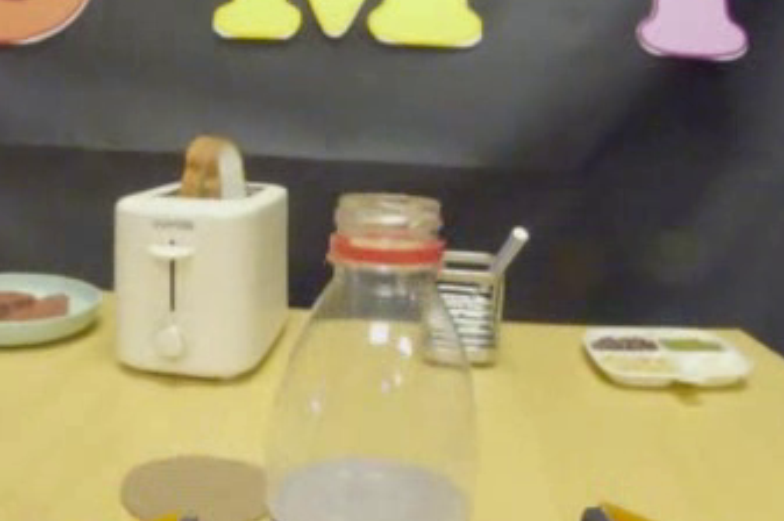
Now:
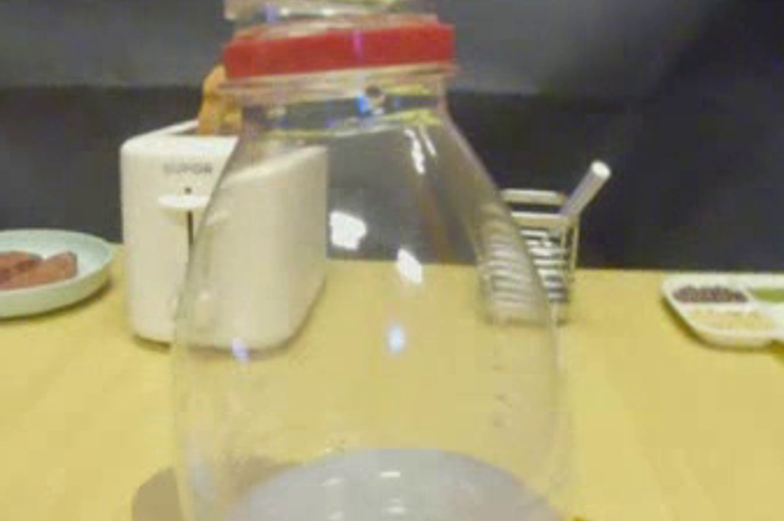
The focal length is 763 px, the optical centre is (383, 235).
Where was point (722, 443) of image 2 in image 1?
[612, 459]
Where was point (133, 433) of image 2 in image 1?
[119, 439]
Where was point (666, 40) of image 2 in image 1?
[598, 119]
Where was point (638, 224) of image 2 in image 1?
[564, 284]
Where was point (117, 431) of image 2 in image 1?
[105, 438]
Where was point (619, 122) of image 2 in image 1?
[552, 193]
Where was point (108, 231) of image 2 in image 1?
[98, 276]
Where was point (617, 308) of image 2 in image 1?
[540, 354]
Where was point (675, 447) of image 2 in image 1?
[570, 462]
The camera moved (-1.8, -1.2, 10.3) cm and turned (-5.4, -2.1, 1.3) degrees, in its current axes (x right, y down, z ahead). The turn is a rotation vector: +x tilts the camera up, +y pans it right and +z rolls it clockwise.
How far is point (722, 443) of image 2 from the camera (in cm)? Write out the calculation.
In image 1: (612, 459)
Lens distortion: too large to triangulate
Estimated depth ≈ 41.7 cm
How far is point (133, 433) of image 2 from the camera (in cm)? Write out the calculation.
In image 1: (119, 439)
Lens distortion: too large to triangulate
Estimated depth ≈ 42.8 cm
